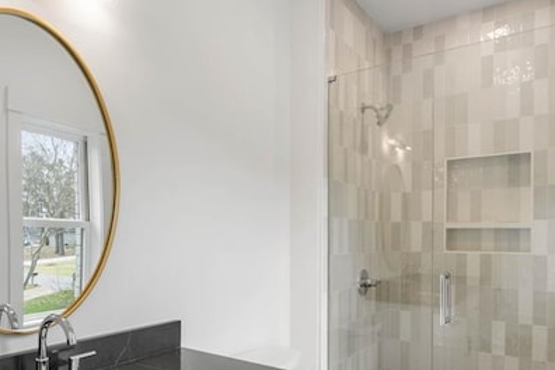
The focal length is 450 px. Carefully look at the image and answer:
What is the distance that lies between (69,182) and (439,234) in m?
1.84

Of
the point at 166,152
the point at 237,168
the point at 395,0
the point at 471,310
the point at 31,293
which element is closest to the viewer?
the point at 31,293

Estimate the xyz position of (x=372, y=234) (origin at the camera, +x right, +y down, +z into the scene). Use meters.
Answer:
(0.50, 0.28, 2.52)

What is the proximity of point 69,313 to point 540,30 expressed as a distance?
7.93 ft

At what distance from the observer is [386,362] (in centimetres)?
250

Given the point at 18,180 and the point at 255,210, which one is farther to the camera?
the point at 255,210

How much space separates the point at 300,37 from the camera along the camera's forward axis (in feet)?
8.17

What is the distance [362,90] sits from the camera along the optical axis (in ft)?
8.64

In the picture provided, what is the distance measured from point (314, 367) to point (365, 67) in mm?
1799

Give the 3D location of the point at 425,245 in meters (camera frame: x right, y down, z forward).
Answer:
(0.74, 0.32, 2.42)

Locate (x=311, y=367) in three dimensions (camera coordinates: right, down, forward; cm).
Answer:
(17, 93, 227)

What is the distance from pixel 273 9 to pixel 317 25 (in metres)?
0.24

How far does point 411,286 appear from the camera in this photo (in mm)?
2429

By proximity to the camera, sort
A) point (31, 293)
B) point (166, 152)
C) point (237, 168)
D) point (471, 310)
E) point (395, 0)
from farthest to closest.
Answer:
point (395, 0) > point (471, 310) > point (237, 168) > point (166, 152) > point (31, 293)

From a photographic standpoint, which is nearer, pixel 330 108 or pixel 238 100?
pixel 238 100

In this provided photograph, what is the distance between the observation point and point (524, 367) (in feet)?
7.81

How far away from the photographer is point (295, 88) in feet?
8.08

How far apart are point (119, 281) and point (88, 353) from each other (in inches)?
10.0

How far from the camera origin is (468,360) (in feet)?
7.77

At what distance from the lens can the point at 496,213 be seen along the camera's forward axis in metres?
2.47

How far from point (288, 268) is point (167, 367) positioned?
3.71ft

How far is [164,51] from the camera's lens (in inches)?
65.1

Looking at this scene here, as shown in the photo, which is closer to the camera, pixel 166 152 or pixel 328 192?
pixel 166 152
